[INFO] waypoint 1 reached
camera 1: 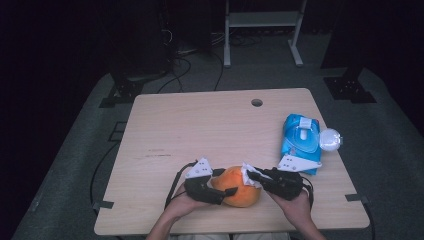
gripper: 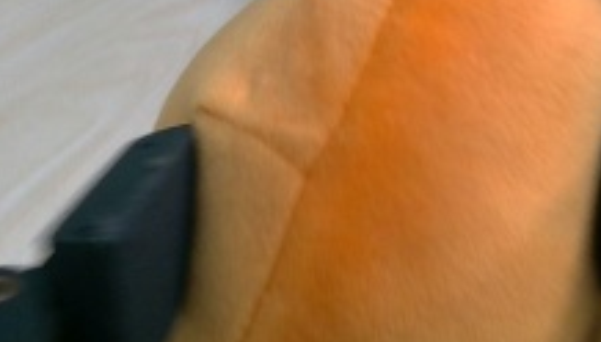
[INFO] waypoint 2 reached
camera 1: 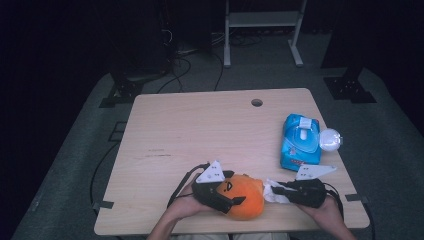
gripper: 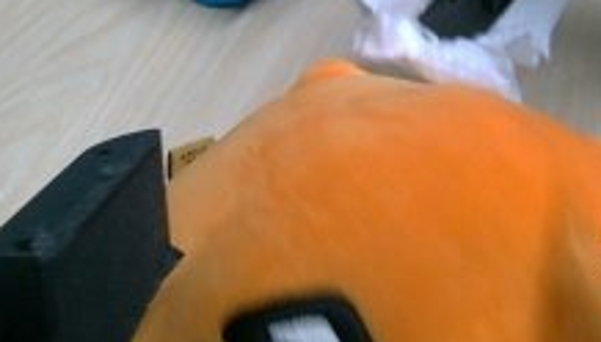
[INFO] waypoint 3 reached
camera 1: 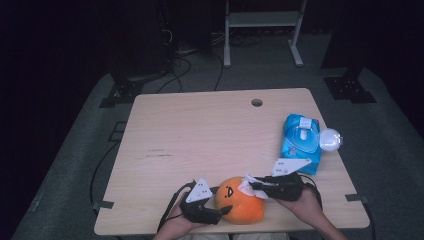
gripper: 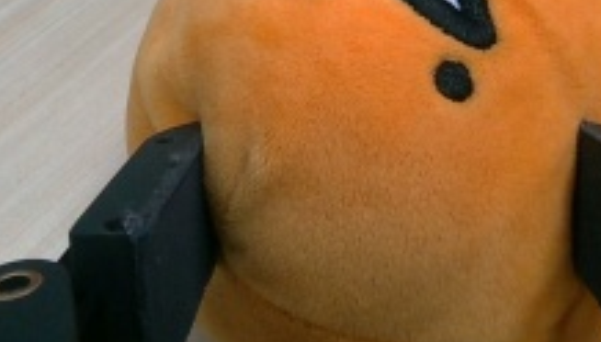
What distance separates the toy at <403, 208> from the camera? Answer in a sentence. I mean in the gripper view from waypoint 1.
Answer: The toy at <403, 208> sits about 9.2 centimetres away.
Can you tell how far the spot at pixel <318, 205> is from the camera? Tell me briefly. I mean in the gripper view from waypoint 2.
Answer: About 12.7 centimetres.
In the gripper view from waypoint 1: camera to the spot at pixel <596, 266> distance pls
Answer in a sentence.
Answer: It's roughly 8.8 centimetres from the lens.
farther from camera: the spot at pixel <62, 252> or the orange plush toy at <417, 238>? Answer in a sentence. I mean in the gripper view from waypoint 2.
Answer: The orange plush toy at <417, 238>, it's more distant.
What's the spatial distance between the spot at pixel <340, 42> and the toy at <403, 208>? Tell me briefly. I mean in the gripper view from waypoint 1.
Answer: Roughly 2.8 centimetres.
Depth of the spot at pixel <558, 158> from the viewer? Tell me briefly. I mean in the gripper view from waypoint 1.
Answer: About 8.0 centimetres from the camera.
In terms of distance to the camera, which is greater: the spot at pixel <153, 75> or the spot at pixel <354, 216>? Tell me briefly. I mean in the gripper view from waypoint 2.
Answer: The spot at pixel <153, 75>.
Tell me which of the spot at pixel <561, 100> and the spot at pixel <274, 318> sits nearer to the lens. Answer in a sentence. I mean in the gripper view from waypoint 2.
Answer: That's the spot at pixel <274, 318>.
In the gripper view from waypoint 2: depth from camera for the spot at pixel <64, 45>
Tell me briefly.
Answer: 27.9 centimetres from the camera.
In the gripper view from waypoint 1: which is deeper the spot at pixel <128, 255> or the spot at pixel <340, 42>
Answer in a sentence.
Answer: The spot at pixel <340, 42> is deeper.
